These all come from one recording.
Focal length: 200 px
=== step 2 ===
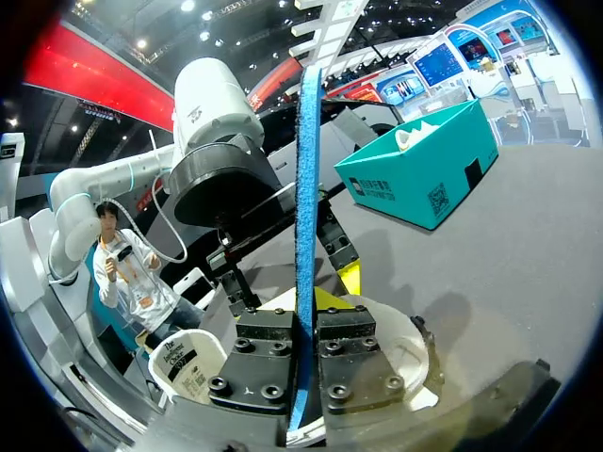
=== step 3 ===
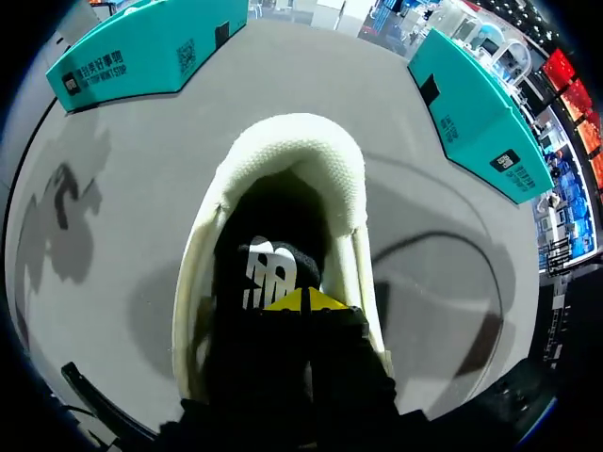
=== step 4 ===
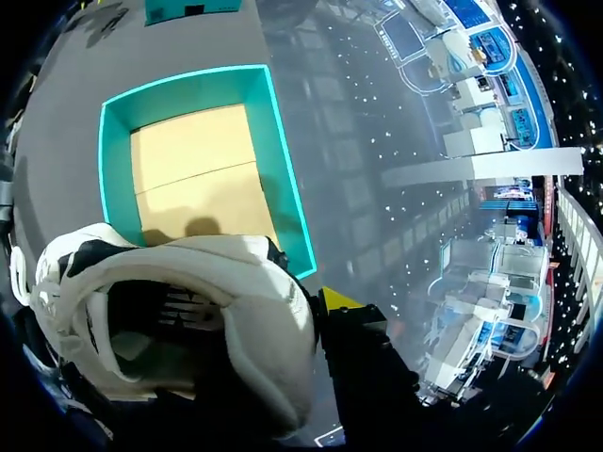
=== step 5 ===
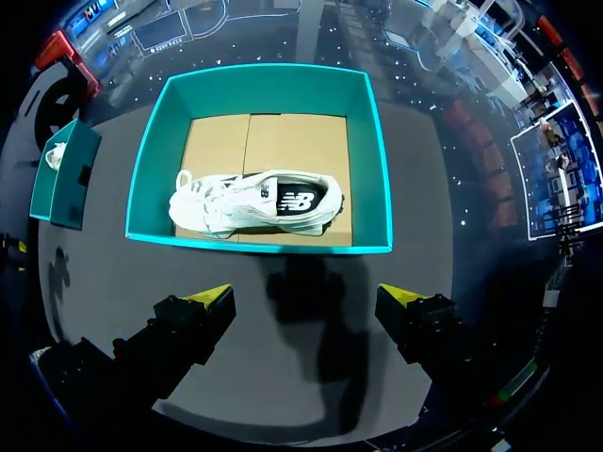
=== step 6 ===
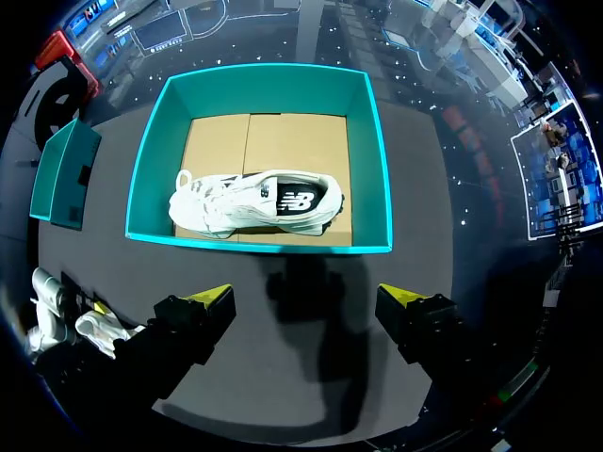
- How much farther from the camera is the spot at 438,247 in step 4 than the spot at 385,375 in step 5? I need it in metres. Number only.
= 0.45
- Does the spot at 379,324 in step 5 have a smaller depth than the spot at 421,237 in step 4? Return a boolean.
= true
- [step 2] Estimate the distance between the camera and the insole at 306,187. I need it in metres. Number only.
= 0.08
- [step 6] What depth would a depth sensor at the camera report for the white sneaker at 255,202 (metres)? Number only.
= 0.26
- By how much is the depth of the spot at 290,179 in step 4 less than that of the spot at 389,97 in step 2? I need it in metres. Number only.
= 5.19
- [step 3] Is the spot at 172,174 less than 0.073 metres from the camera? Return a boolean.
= false
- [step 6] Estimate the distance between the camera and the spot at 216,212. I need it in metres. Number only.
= 0.27
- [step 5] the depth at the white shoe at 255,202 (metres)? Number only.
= 0.26
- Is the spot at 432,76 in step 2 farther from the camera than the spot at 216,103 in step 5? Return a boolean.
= true
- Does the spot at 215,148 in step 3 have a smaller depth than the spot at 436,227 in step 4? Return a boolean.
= true
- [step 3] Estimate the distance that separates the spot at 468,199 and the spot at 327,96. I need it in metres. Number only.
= 0.26
